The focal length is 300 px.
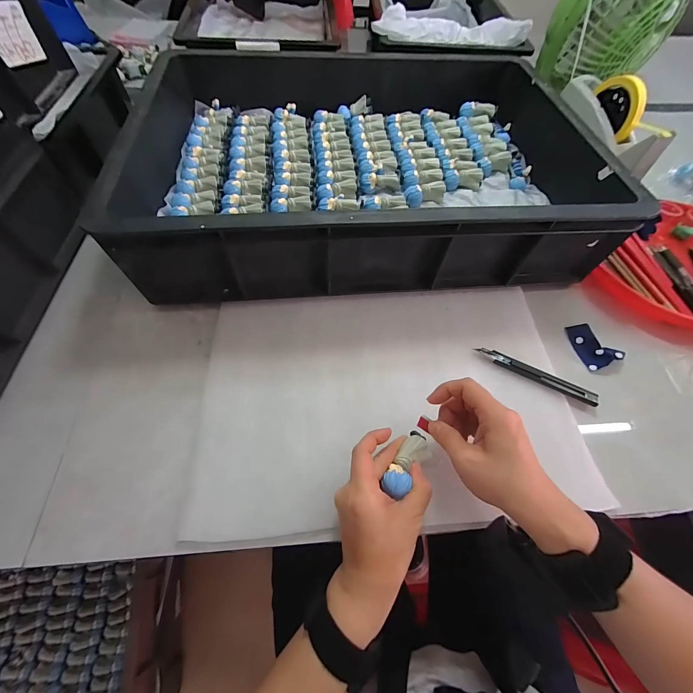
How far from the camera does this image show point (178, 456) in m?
0.298

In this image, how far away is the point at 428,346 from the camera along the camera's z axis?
0.370 m

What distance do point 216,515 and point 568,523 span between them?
0.283 metres

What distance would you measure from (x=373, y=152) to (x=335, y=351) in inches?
13.30

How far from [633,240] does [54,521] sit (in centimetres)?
78.9

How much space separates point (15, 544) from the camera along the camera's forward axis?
0.259m

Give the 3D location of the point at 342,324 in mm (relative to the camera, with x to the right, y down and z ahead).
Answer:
(-5, -27, 374)

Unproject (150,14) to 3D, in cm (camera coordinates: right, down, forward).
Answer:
(-70.1, -118.6, 106.8)

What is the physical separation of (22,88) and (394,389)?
0.511 m

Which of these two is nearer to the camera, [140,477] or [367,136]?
[140,477]

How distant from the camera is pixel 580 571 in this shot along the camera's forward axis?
20.0 centimetres

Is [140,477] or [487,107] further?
[487,107]

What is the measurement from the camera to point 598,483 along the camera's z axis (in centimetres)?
30.1

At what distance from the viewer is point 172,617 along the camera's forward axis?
75.3cm

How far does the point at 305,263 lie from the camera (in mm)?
339

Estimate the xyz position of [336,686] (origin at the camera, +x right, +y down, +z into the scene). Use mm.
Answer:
(-7, 233, 204)

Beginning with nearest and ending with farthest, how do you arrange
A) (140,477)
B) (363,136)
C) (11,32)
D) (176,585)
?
(140,477) → (11,32) → (363,136) → (176,585)

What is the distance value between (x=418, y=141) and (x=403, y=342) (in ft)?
1.164

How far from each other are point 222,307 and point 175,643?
3.007 feet

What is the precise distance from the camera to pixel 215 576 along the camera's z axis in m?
0.810

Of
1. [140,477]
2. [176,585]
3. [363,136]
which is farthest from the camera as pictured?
[176,585]

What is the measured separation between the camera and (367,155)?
0.463 metres
